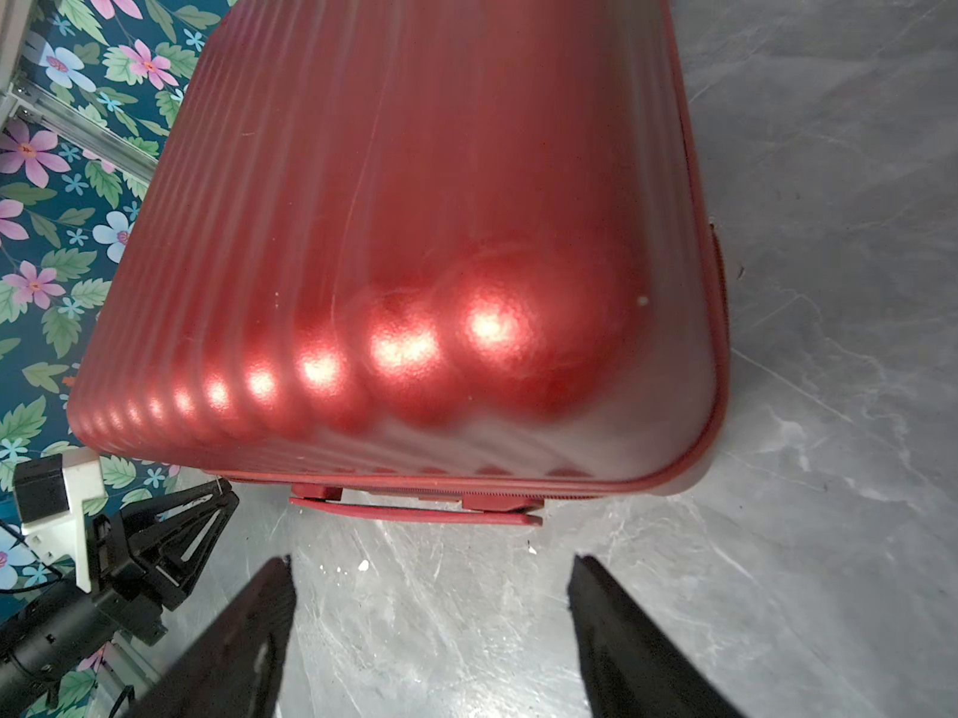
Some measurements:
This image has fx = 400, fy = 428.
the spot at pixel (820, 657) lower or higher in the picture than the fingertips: lower
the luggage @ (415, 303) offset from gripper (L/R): left: 1mm
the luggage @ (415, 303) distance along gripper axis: 20mm
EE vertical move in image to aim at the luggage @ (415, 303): up
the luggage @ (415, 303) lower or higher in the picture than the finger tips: higher
